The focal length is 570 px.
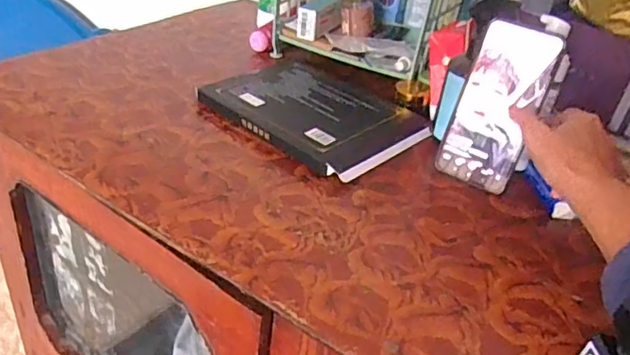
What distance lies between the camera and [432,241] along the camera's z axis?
498 millimetres

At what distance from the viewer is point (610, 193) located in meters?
0.41

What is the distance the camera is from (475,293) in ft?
1.48

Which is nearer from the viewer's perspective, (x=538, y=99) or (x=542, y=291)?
(x=542, y=291)

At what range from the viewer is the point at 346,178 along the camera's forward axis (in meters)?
0.55

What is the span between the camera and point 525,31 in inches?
20.97

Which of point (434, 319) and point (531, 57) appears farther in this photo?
point (531, 57)

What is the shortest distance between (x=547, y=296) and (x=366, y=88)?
34.0cm

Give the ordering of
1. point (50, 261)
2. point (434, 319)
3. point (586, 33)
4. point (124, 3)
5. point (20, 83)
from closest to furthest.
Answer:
point (434, 319) → point (586, 33) → point (20, 83) → point (50, 261) → point (124, 3)

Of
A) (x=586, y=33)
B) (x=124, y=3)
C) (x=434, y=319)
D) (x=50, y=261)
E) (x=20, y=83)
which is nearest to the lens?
(x=434, y=319)

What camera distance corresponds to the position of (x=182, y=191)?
1.708 ft

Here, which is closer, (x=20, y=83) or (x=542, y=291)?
(x=542, y=291)

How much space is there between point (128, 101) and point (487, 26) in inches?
15.54

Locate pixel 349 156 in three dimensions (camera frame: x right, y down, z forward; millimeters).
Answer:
(35, -21, 572)

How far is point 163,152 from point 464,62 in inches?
12.55

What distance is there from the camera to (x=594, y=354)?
0.38 metres

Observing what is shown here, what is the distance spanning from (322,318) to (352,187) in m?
0.17

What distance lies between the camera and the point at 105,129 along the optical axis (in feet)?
1.94

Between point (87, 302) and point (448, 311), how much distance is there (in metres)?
0.46

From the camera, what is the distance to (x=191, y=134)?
59.9 cm

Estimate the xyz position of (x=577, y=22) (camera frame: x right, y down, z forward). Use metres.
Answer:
(0.269, -0.159, 0.582)

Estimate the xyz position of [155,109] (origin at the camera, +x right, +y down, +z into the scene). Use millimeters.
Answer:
(-178, -76, 633)

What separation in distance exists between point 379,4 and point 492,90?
32.1 cm
